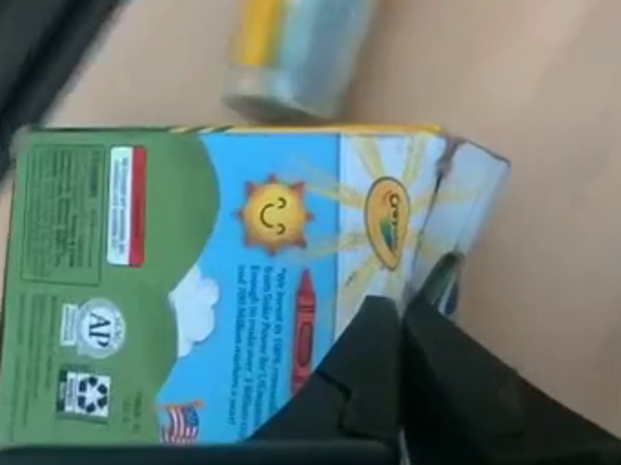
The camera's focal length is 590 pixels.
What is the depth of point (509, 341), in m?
0.147
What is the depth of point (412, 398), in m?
0.086
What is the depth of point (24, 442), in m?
0.127
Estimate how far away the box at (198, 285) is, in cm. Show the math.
Actual size ≈ 9.3 cm
Opposite edges: (6, 285), (419, 285)
Size in pixels = 419 − 6 = 413 px
Distance from the camera = focal length × actual size / size in pixels = 590 × 9.3 / 413 = 13.3 cm
